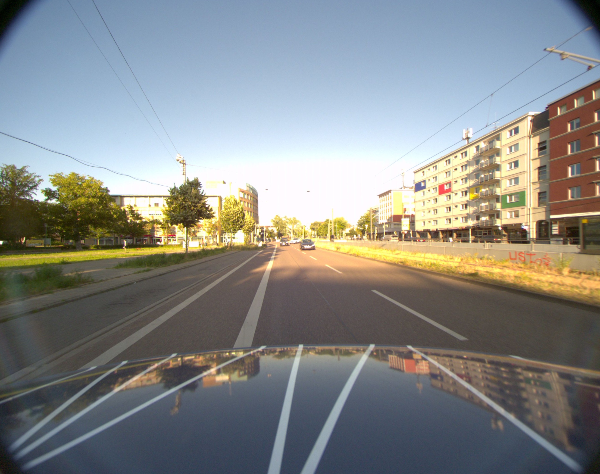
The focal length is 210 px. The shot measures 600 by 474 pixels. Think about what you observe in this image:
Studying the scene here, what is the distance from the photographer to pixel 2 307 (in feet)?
16.2

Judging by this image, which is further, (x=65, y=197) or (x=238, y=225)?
(x=65, y=197)

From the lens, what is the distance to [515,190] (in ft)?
117

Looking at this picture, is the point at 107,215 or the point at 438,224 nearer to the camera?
the point at 107,215

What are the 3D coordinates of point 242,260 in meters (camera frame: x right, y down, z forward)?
(-4.76, 1.73, 16.96)

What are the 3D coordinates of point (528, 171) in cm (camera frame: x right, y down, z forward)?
(3653, -1086, 3389)

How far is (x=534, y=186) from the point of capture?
109 feet

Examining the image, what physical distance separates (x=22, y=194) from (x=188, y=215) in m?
41.2

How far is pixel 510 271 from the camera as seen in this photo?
8.40m

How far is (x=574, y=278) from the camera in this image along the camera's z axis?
22.3 ft

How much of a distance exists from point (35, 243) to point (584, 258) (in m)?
60.7

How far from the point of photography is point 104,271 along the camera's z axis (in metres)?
10.6

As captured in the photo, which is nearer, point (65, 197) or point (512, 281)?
point (512, 281)

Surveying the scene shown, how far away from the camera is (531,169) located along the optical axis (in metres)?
33.6

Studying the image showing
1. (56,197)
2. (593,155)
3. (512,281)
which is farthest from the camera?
(56,197)

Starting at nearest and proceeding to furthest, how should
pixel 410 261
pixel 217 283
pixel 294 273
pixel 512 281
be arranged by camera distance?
pixel 512 281
pixel 217 283
pixel 294 273
pixel 410 261

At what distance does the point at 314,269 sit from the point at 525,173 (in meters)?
44.4

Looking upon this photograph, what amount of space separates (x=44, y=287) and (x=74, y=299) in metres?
2.12

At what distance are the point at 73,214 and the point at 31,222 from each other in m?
5.22

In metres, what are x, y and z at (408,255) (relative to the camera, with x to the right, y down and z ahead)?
(8.13, 1.18, 15.89)

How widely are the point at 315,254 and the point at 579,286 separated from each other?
52.4 feet

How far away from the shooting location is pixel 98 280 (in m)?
8.26

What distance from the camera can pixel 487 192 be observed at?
3962cm
